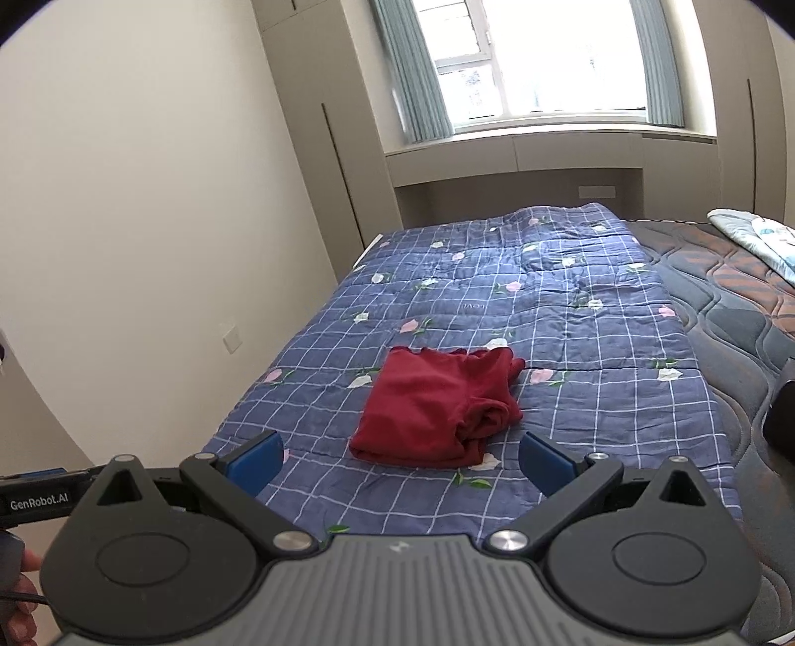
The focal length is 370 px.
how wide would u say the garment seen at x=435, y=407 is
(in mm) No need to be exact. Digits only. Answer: 251
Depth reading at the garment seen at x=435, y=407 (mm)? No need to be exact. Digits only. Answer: 591
